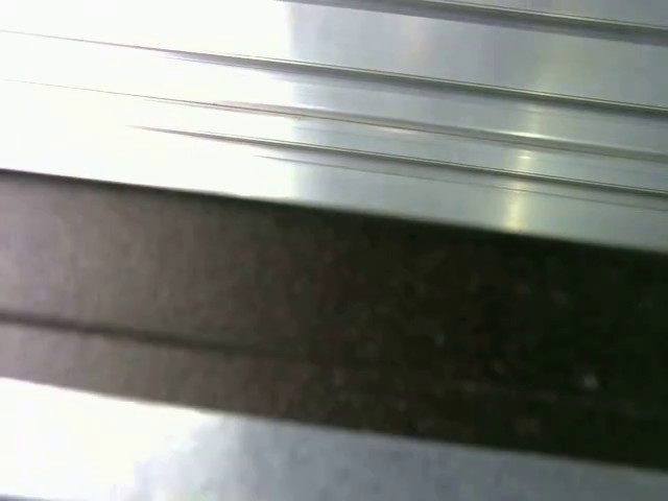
Prompt: What's the camera's distance to the point at [343, 60]?
A) 0.103 metres B) 0.055 metres C) 0.029 metres D) 0.194 metres
Response: D

Prompt: I want to know how far the point at [491, 41] is from the camera.
A) 0.188 metres B) 0.333 metres
Response: A

Prompt: what's the real distance the point at [319, 71] to the point at [382, 22]
A) 0.038 metres B) 0.019 metres C) 0.010 metres D) 0.005 metres
Response: A

Prompt: Estimate the distance from the camera to the point at [382, 22].
A) 0.330 metres B) 0.193 metres C) 0.563 metres D) 0.113 metres
Response: B

Prompt: What's nearer the camera in this picture, the point at [319, 71] or the point at [496, 482]?
A) the point at [496, 482] B) the point at [319, 71]
Response: A

Prompt: I'd like to know the distance between the point at [343, 60] and the point at [415, 62].
A) 0.016 metres B) 0.034 metres
Response: B

Prompt: distance camera the point at [416, 80]
A) 0.281 metres B) 0.131 metres C) 0.411 metres D) 0.192 metres
Response: D

